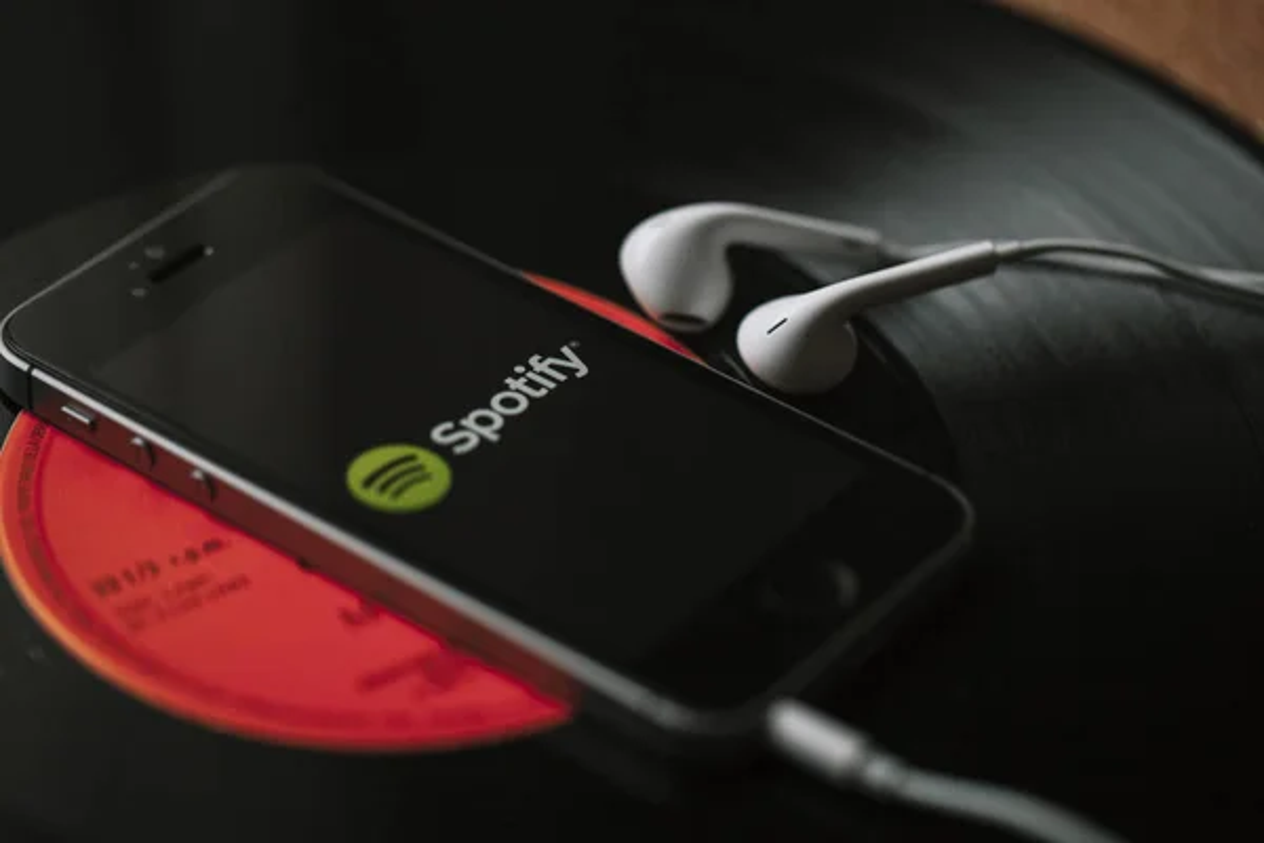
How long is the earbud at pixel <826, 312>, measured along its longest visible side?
3.6 centimetres.
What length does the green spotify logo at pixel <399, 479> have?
1.2 centimetres.
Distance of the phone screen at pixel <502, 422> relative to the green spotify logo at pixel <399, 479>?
1.6 centimetres.
